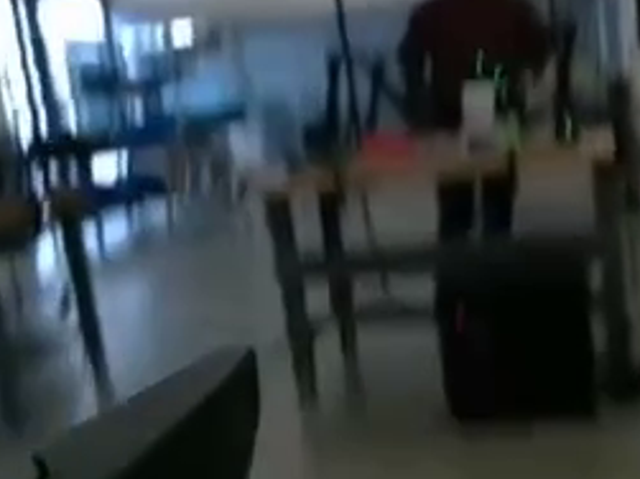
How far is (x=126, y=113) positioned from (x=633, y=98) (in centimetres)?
318.9

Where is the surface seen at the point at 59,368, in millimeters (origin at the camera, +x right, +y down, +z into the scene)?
(-1079, 547, 3710)

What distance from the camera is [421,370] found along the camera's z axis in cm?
308.8

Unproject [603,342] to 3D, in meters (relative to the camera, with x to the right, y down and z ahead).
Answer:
(0.907, 0.331, 2.549)

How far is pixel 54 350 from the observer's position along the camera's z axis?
11.650 feet

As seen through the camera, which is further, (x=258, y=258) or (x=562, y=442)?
(x=258, y=258)

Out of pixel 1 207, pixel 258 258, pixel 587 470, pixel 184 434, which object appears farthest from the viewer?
pixel 258 258

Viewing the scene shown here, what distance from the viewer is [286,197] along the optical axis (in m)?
2.784

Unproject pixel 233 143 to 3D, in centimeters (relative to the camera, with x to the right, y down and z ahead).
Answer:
(-48.0, -55.5, 496.5)

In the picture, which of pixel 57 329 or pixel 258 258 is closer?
pixel 57 329

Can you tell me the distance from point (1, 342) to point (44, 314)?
0.484 m

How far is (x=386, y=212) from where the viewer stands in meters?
3.473

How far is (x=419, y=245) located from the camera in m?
2.755

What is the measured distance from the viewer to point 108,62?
16.316 feet

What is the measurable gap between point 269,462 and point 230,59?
290.0 cm

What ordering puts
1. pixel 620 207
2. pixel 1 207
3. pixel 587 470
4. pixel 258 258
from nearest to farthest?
pixel 587 470, pixel 620 207, pixel 1 207, pixel 258 258

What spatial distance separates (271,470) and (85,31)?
10.633ft

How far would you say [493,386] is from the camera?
252.7 centimetres

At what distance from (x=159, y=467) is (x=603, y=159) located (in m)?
2.552

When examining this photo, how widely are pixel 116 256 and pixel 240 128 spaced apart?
1061mm

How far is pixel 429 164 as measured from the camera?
2641mm

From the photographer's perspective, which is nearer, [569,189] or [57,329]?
[569,189]

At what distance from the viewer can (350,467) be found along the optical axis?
2451mm
